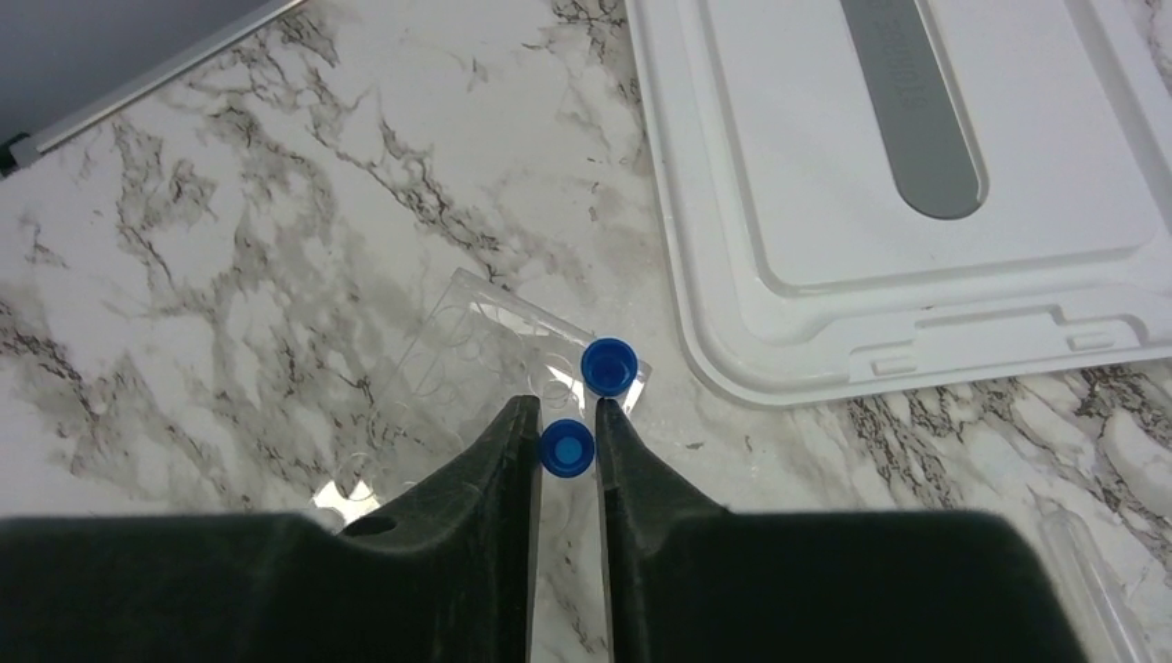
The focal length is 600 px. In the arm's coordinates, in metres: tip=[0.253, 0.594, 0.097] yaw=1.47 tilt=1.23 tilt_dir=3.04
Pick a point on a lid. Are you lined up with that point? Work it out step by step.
Lid: pixel (914, 178)
Spot straight below the gripper: (578, 458)
Error right in the image ≈ 0.133 m
Error up in the image ≈ 0.104 m
Image right, in the arm's axes = (cos(yaw), sin(yaw)) = (cos(1.47), sin(1.47)) = (0.101, 0.995)
Image up, in the arm's axes = (-sin(yaw), cos(yaw)) = (-0.995, 0.101)
Move = error right · image right + error up · image up = 0.133 · (0.101, 0.995) + 0.104 · (-0.995, 0.101) = (-0.090, 0.143) m
New position = tip + move = (0.253, 0.594) + (-0.090, 0.143) = (0.163, 0.737) m
Length of the move = √((-0.090)² + 0.143²) = 0.169 m
Lined up (within 0.02 m)? 0.169 ≥ 0.02, so no
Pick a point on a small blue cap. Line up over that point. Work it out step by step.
Small blue cap: pixel (608, 358)
Spot straight below the gripper: (578, 458)
Error right in the image ≈ 0.010 m
Error up in the image ≈ 0.010 m
Image right, in the arm's axes = (cos(yaw), sin(yaw)) = (cos(1.47), sin(1.47)) = (0.101, 0.995)
Image up, in the arm's axes = (-sin(yaw), cos(yaw)) = (-0.995, 0.101)
Move = error right · image right + error up · image up = 0.010 · (0.101, 0.995) + 0.010 · (-0.995, 0.101) = (-0.009, 0.011) m
New position = tip + move = (0.253, 0.594) + (-0.009, 0.011) = (0.244, 0.605) m
Length of the move = √((-0.009)² + 0.011²) = 0.014 m
Lined up before the move (within 0.02 m)? 0.014 < 0.02, so yes
